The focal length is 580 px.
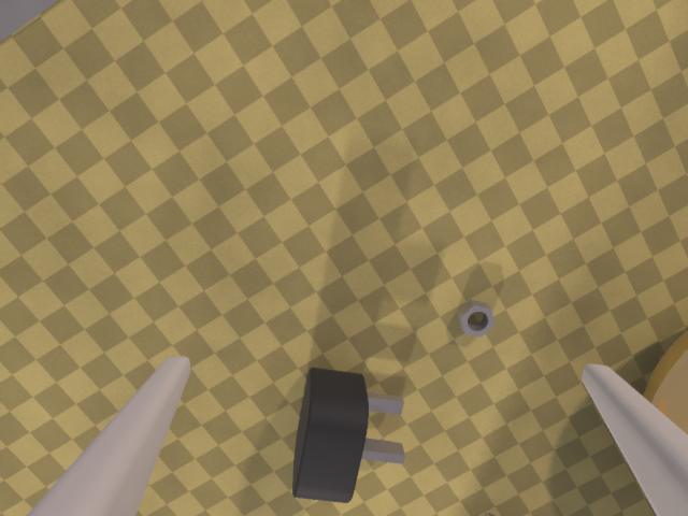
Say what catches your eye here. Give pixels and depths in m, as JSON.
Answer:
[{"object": "plug", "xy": [339, 434], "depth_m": 0.211}, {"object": "nut", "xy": [479, 326], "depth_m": 0.240}]

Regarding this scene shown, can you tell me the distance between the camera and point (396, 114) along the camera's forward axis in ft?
0.705

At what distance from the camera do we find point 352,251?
0.230 m

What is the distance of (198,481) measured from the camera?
0.849 feet

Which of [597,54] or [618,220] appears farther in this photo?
[618,220]

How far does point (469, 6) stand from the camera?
0.673 ft

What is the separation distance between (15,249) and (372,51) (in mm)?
155

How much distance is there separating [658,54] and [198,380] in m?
0.221

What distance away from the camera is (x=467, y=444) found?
261 millimetres

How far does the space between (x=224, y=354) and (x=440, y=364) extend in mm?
92

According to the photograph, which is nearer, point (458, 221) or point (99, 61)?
point (99, 61)

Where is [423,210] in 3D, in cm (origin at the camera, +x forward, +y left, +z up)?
(22.7, -3.1, 1.9)

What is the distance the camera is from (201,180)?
8.60 inches

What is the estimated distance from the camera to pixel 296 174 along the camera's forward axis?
220 mm

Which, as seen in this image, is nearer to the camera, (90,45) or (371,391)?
(90,45)

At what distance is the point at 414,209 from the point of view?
0.743 feet

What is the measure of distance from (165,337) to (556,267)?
0.535 feet

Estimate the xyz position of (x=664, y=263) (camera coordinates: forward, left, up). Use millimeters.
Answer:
(240, -133, -2)
